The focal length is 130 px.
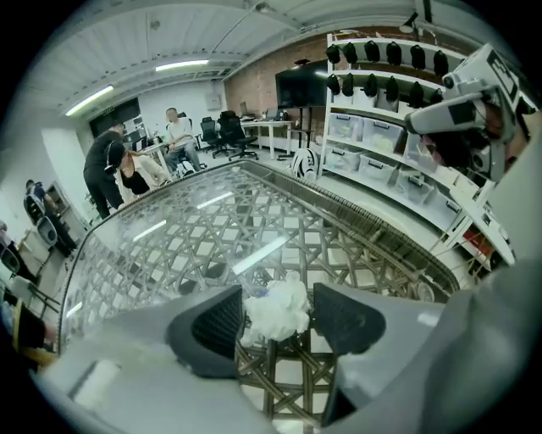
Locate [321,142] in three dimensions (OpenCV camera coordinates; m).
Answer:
(0.827, -1.403, 1.995)

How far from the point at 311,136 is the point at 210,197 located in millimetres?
2576

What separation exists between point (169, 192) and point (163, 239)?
0.20 meters

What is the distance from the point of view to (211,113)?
3.51m

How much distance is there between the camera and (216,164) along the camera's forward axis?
2.61 meters

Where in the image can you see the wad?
[278,307]

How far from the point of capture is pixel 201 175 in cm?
34.8

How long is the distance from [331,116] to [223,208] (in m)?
1.79

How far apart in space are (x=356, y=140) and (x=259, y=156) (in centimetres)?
211.0

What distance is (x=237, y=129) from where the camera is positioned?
238.1cm

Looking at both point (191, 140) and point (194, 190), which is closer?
point (194, 190)

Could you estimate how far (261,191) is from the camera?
0.919 ft

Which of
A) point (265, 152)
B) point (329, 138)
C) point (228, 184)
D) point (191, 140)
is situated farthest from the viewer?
point (265, 152)

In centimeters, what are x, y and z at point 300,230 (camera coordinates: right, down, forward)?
(3.8, 1.3, 18.9)

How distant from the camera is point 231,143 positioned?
2239 millimetres

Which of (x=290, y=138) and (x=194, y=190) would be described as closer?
(x=194, y=190)

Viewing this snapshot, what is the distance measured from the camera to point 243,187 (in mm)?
297

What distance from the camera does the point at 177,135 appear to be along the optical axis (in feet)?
5.38
